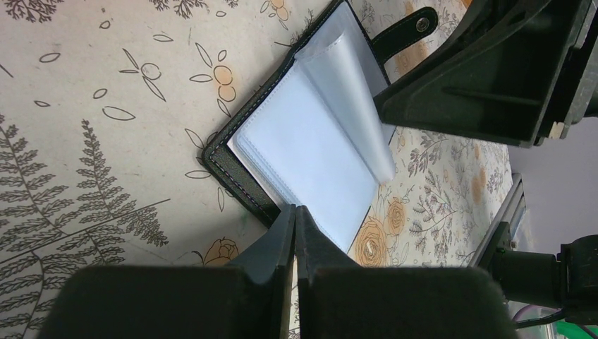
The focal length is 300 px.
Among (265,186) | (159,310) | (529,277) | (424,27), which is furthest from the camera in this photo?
(529,277)

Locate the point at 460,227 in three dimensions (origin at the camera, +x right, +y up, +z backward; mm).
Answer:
(179, -61, -338)

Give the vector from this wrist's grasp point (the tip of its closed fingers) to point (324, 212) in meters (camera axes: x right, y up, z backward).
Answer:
(0.015, -0.003, -0.014)

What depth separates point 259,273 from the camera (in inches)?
2.79

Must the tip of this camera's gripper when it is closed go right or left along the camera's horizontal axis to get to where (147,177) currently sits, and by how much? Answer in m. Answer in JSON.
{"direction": "left", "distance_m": 0.053}

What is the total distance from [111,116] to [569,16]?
20.8 cm

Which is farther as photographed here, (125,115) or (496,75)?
(496,75)

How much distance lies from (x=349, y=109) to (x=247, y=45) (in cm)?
6.2

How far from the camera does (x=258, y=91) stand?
141mm

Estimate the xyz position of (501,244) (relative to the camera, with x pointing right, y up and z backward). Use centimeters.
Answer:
(28.2, -10.0, -42.1)

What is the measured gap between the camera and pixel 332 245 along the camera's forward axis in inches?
3.68

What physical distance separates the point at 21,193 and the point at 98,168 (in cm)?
2.0

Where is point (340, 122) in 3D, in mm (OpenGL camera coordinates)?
(23, 28, -172)

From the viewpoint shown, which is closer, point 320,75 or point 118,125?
point 118,125

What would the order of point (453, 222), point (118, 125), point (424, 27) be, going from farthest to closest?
1. point (453, 222)
2. point (424, 27)
3. point (118, 125)

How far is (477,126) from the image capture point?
0.567 feet

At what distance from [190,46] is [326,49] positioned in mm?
61

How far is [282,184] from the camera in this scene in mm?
143

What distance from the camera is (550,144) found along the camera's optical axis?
1.880 ft

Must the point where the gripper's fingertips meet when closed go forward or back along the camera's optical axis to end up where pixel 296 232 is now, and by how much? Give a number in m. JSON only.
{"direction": "back", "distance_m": 0.041}

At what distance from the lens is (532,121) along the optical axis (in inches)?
6.34

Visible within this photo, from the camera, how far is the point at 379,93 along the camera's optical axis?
21.7cm

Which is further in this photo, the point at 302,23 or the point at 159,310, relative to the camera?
the point at 302,23

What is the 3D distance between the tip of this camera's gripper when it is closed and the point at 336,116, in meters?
0.059

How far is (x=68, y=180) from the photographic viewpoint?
9.2 cm

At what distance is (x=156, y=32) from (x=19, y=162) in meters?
0.064

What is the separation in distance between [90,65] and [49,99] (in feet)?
0.055
